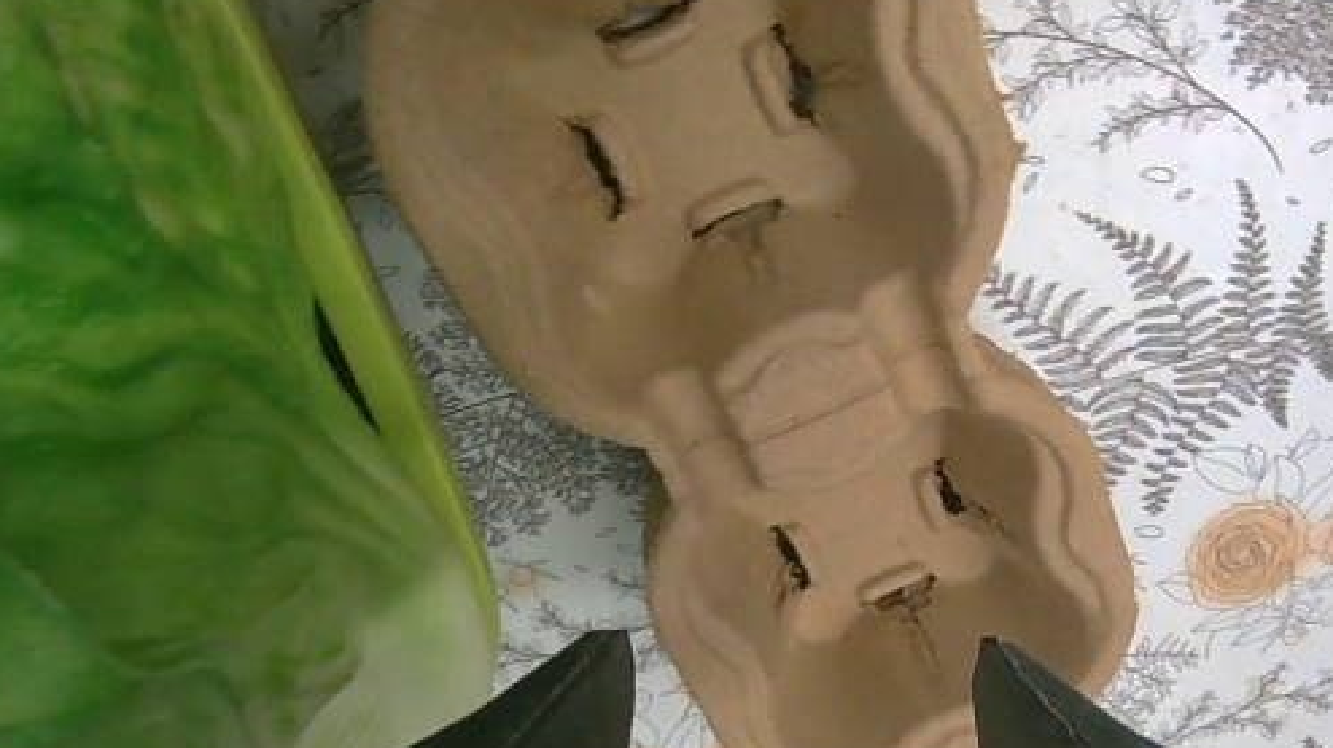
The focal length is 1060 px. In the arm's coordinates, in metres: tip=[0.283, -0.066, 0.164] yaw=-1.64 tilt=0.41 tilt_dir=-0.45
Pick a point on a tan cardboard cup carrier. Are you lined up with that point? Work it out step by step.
Tan cardboard cup carrier: at (698, 146)
Going straight down, the gripper lands at: (746, 442)
Error right in the picture ≈ -0.005 m
Error up in the picture ≈ 0.052 m
Picture right, in the arm's axes = (cos(yaw), sin(yaw)) = (cos(-1.64), sin(-1.64)) = (-0.069, -0.998)
Picture up, in the arm's axes = (-sin(yaw), cos(yaw)) = (0.998, -0.069)
Move = error right × picture right + error up × picture up = -0.005 × (-0.069, -0.998) + 0.052 × (0.998, -0.069) = (0.052, 0.001) m
New position = tip + move = (0.283, -0.066) + (0.052, 0.001) = (0.335, -0.065) m
Length of the move = √(0.052² + 0.001²) = 0.052 m
Lined up (within 0.02 m)? 0.052 ≥ 0.02, so no
